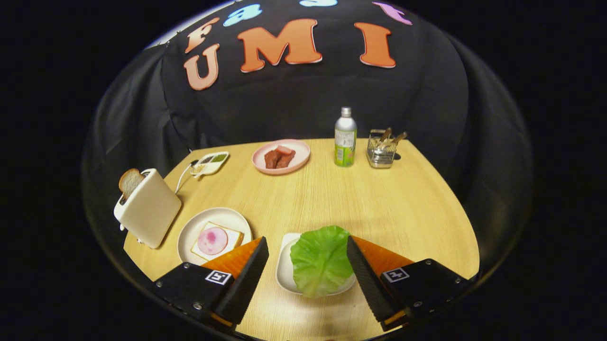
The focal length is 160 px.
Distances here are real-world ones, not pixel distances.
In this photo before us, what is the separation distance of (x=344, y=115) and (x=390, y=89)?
0.357 m

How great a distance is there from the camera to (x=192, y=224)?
0.283 m

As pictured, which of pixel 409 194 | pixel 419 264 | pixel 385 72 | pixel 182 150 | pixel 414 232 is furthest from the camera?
pixel 182 150

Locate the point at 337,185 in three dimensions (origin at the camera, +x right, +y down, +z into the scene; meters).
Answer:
(0.078, 0.028, 0.393)

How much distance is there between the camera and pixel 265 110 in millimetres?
646

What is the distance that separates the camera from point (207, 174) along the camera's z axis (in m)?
0.492

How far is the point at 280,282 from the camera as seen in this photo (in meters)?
0.188

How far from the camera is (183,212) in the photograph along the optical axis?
0.356 m

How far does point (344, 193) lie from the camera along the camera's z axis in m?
0.369

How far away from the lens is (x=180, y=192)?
1.419 feet

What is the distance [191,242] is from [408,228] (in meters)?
0.483

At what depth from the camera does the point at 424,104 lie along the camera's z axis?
47.0 centimetres

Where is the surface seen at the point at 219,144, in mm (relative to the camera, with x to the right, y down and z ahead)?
(-564, -237, 863)

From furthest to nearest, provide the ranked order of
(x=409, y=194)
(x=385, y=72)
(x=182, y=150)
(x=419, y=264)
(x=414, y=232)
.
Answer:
1. (x=182, y=150)
2. (x=385, y=72)
3. (x=409, y=194)
4. (x=414, y=232)
5. (x=419, y=264)

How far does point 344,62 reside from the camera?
427 millimetres

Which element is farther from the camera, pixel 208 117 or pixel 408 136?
pixel 208 117

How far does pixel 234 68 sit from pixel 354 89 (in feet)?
1.801

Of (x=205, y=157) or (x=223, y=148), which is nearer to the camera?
(x=205, y=157)

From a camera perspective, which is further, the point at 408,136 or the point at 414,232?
the point at 408,136

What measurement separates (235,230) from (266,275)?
12.1cm

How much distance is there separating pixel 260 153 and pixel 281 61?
1.485 feet

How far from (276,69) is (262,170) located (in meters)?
0.490

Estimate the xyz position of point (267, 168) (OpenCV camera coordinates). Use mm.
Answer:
(-121, -28, 462)
